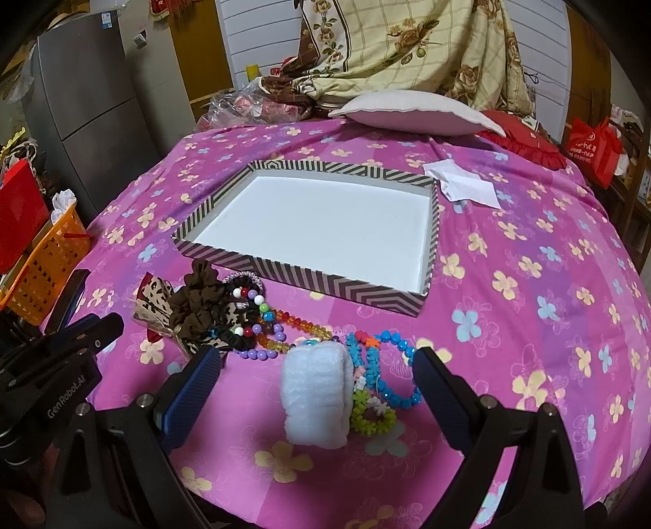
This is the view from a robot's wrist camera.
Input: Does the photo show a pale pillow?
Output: Yes
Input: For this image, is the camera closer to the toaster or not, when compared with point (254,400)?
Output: I can't tell, because I don't see any toaster.
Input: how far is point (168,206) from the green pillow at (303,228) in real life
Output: This photo doesn't show any green pillow.
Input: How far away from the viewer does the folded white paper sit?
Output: It's 34.0 cm away.
